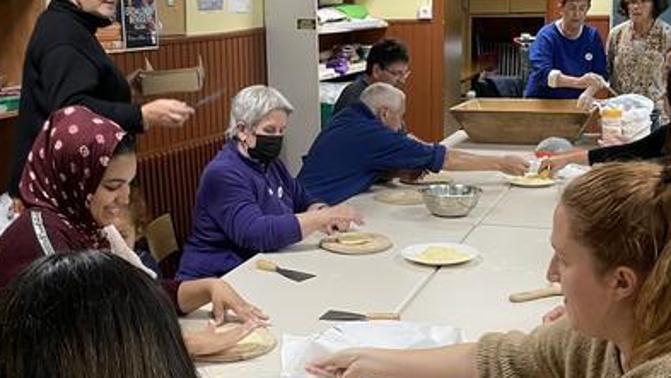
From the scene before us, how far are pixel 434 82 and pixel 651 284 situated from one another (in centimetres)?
610

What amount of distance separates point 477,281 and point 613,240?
1.38 meters

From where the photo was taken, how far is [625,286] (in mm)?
1134

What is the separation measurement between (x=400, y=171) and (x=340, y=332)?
195cm

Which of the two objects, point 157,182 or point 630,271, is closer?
point 630,271

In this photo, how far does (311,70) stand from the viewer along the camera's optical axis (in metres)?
5.36

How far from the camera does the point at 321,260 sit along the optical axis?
273 cm

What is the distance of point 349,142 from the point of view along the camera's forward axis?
3.67m

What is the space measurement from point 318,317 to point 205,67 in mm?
2837

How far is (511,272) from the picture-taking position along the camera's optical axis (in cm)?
257

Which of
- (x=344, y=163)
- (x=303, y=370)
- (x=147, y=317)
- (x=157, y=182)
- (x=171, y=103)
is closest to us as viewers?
(x=147, y=317)

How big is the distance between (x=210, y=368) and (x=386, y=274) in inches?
31.4

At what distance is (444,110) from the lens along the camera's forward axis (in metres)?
7.22

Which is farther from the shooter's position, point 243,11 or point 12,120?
point 243,11

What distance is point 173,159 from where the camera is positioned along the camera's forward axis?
4625mm

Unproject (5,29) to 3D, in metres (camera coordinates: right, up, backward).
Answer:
(-1.25, 0.60, -3.42)

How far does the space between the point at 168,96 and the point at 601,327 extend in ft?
11.9

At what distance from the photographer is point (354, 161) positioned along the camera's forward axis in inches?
145

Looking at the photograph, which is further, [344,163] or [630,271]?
[344,163]

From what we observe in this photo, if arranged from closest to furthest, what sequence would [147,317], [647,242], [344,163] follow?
[147,317]
[647,242]
[344,163]

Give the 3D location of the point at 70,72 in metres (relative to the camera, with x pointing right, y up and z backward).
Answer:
(-0.86, 0.38, -2.94)

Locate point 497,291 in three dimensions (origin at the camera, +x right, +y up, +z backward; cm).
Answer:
(43, -27, -240)

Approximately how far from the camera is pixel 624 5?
16.5 feet
